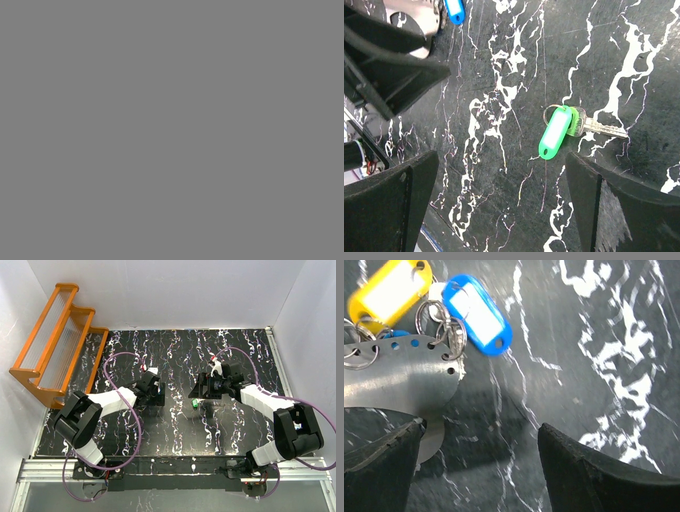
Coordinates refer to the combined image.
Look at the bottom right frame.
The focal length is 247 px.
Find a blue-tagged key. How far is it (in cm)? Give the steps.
Pixel: (478, 313)
Edge pixels: (449, 279), (505, 350)
Size in pixels = √((505 − 449)² + (350 − 279)²) = 90 px
Actual size ≈ 4.9 cm
Depth = focal length × actual size / size in pixels = 247 × 4.9 / 90 = 13.4 cm
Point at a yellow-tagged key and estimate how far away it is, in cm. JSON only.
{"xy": [390, 288], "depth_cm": 12.4}
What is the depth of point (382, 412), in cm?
14.5
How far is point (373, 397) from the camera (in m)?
0.140
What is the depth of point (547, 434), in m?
0.127
